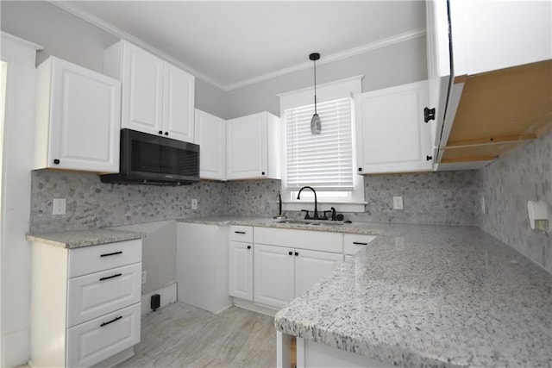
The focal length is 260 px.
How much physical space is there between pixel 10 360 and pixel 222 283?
4.96ft

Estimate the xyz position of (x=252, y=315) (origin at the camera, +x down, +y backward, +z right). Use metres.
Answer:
(1.27, -2.48, -0.23)

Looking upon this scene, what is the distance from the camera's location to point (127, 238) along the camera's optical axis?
1778 mm

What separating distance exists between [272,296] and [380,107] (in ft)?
6.45

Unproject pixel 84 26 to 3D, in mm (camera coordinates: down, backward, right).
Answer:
(-1308, -2145, -1583)

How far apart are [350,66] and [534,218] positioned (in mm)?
2359

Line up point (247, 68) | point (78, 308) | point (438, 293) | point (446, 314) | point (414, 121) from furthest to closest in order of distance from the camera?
point (247, 68) > point (414, 121) > point (78, 308) > point (438, 293) > point (446, 314)

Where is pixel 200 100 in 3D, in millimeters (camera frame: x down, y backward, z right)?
(-1050, -3248, -947)

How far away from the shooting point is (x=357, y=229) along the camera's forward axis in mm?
2033

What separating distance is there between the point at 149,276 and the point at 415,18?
340 cm

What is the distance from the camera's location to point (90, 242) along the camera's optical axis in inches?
62.6

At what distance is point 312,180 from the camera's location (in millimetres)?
2928

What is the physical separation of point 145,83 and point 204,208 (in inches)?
62.2

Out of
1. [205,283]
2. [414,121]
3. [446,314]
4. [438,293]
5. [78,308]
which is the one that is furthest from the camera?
[205,283]

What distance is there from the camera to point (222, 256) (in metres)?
2.60

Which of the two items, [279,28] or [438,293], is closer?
[438,293]

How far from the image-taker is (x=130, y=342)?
1.78 metres

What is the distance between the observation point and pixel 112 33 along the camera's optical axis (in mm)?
2318

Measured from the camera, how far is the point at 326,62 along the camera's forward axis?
2.88 metres

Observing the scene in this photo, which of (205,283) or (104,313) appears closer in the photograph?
(104,313)

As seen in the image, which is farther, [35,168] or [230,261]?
[230,261]

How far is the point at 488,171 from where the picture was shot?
164 centimetres

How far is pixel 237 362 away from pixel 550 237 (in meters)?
1.83
